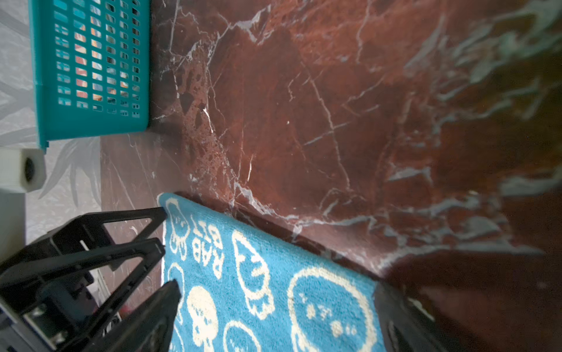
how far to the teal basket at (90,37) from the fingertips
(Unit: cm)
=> Roughly 29.7 cm
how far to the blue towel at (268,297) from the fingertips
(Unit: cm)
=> Roughly 5.3 cm
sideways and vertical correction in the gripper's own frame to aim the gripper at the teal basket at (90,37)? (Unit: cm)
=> 19.3 cm left; 11.7 cm up
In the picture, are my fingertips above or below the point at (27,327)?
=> Above
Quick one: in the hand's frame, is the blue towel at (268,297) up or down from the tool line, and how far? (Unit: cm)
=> 4.5 cm down
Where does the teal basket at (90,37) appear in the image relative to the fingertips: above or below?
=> Above
